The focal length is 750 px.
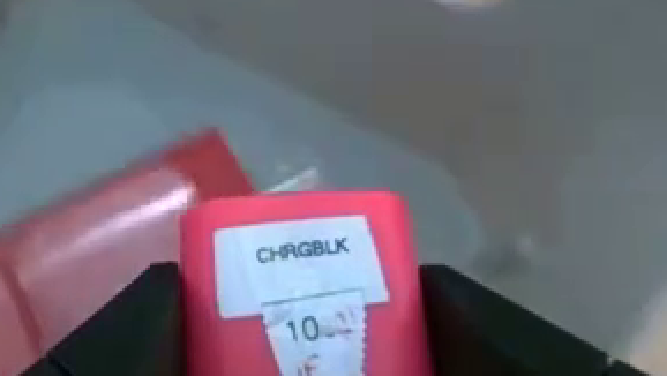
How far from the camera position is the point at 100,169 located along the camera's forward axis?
156 mm

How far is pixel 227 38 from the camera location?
0.167 metres

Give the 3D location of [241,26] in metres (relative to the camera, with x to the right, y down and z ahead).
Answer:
(-0.021, -0.036, 0.164)

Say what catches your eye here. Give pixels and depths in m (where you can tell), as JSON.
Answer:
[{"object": "grey tray", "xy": [594, 95]}, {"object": "red block", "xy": [298, 335], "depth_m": 0.089}]

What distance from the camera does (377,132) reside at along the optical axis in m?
0.175

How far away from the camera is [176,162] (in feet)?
0.421

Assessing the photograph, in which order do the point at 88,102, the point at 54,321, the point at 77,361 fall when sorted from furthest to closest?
the point at 88,102 > the point at 54,321 > the point at 77,361

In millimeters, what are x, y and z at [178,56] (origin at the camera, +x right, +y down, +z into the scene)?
(-36, -30, 168)

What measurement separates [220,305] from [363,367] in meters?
0.018

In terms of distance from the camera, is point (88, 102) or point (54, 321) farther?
point (88, 102)

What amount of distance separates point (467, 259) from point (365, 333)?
0.086m

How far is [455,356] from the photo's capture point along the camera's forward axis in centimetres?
9.1

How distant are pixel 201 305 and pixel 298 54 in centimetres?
8.8

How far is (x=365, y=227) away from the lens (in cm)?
9.4

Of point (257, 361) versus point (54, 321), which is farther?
point (54, 321)

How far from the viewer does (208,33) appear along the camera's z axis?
0.168 metres

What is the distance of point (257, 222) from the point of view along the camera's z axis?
0.093 m
